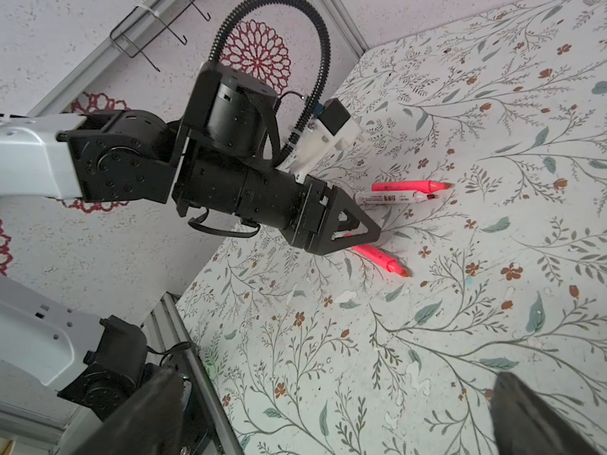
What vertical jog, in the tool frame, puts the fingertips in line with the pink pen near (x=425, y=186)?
93 millimeters down.
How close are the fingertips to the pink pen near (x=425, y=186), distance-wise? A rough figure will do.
~347 millimeters.
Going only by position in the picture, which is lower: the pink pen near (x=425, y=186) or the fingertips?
The fingertips.
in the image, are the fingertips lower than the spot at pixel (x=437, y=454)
No.
